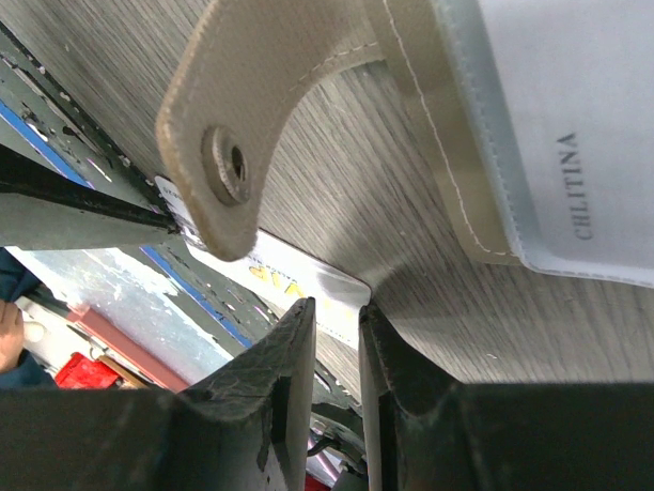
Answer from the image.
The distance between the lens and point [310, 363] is 5.3in.
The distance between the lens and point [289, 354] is 3.8in.
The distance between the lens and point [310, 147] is 4.0in.
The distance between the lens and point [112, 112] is 5.7in.
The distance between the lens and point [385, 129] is 3.4in.
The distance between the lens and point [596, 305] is 3.5in.
